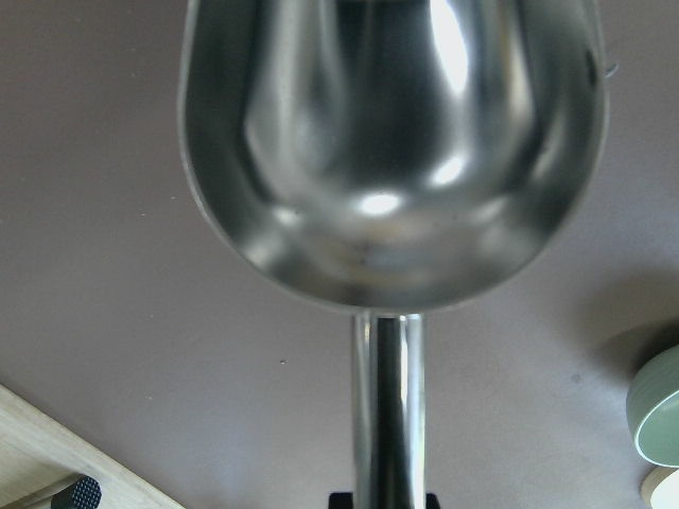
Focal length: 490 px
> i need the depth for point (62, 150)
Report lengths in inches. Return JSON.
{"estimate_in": 11.8}
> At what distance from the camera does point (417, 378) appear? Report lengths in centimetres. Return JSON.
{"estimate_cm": 11.4}
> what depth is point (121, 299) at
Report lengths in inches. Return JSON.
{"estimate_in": 14.4}
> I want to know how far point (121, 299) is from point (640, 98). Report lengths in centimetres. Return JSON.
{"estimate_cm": 37.5}
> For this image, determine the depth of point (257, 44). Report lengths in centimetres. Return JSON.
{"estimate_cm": 12.8}
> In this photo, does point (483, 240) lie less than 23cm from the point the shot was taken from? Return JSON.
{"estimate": true}
